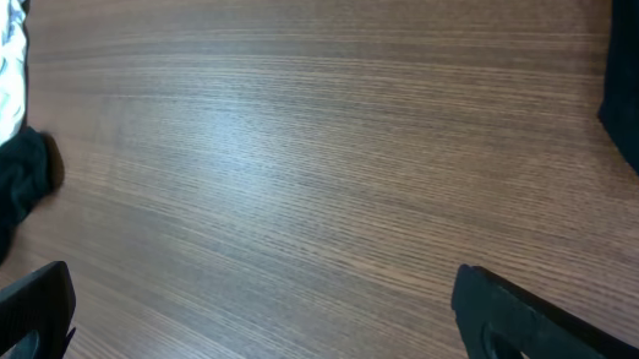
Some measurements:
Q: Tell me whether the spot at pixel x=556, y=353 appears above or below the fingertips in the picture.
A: Below.
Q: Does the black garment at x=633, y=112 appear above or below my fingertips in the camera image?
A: Above.
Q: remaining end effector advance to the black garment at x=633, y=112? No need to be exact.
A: Around 12 cm.
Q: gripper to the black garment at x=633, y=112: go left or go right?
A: Right.
